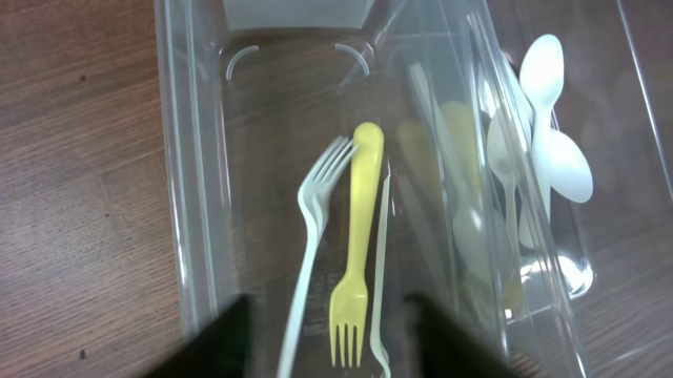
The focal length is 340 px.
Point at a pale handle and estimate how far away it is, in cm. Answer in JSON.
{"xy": [368, 137], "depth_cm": 24.1}
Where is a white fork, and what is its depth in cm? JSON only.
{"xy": [317, 188], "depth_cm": 23.8}
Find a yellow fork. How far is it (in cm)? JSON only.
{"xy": [349, 294], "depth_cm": 23.4}
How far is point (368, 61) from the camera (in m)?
0.250
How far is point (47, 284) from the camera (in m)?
0.204
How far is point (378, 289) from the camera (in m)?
0.241
